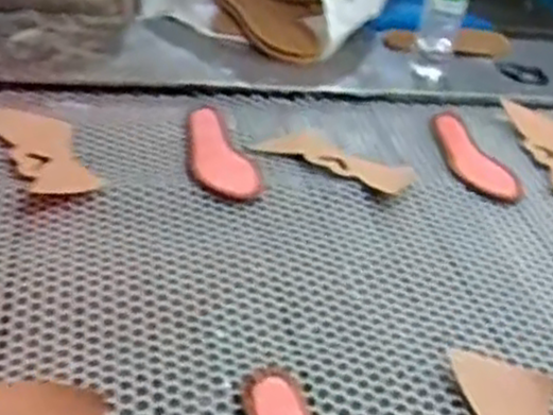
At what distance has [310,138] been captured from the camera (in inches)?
41.61

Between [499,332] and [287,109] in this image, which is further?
[287,109]

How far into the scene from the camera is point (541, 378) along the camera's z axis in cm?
73.9

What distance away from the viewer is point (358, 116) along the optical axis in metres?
1.14

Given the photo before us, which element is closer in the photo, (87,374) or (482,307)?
(87,374)

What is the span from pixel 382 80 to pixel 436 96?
8.5 centimetres

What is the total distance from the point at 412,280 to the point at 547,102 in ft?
1.62

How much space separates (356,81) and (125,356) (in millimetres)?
649

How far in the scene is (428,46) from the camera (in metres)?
1.23

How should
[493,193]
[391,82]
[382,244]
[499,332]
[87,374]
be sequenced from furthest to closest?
[391,82] → [493,193] → [382,244] → [499,332] → [87,374]

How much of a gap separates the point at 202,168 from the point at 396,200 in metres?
0.23

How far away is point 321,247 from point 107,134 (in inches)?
12.78

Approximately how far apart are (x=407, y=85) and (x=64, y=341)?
69.9 cm

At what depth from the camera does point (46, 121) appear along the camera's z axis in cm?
102.7

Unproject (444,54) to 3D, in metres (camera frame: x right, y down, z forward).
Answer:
(0.252, -0.230, 1.214)

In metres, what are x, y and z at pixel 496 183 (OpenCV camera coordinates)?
(0.277, -0.031, 1.017)

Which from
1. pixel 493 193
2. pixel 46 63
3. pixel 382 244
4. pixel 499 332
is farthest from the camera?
pixel 46 63

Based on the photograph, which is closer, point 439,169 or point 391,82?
point 439,169

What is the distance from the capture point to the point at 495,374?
73.6 centimetres

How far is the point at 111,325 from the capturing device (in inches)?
29.24

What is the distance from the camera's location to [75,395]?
0.65m

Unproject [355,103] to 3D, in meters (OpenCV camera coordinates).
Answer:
(0.113, -0.150, 1.169)

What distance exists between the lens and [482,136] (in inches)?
44.67
